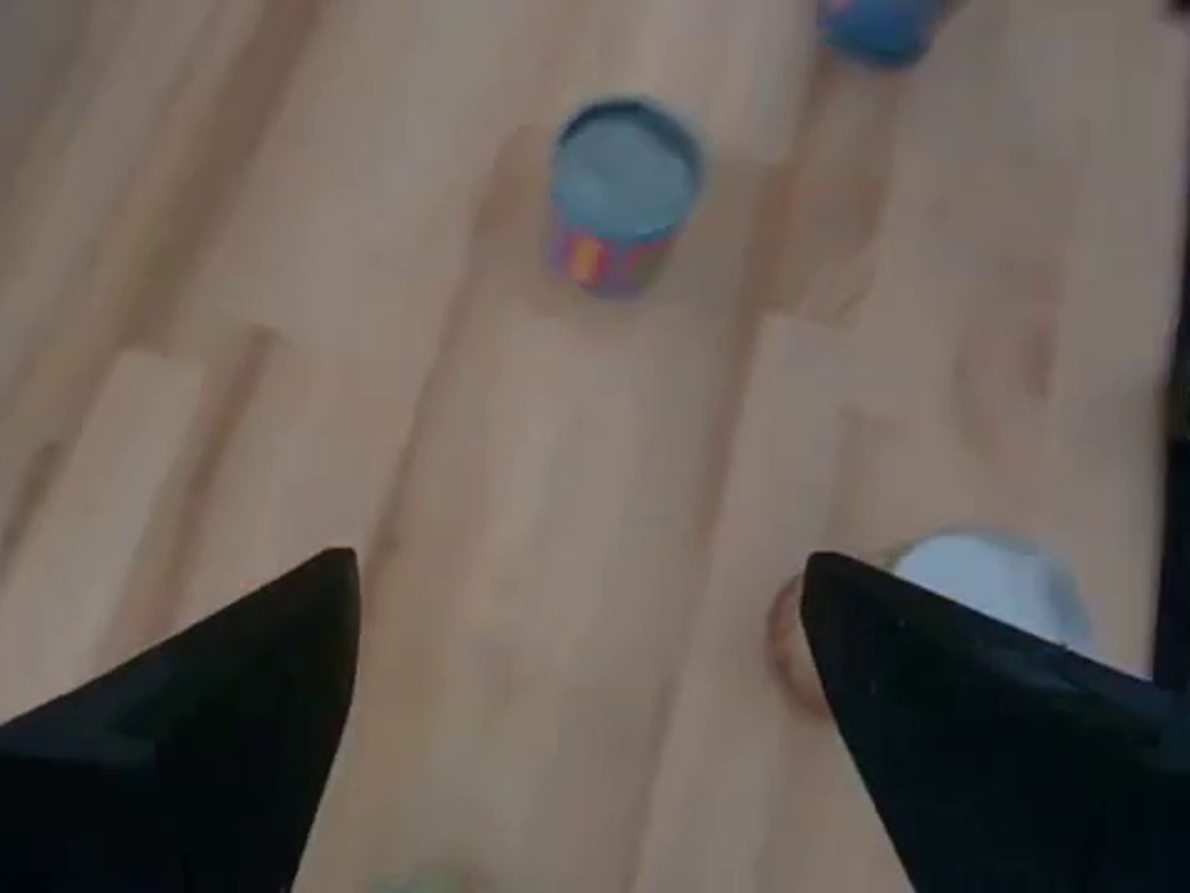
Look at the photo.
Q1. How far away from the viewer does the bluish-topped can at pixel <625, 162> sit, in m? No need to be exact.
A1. Somewhere near 0.33 m.

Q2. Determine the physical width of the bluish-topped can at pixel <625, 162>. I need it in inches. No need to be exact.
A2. 2 in

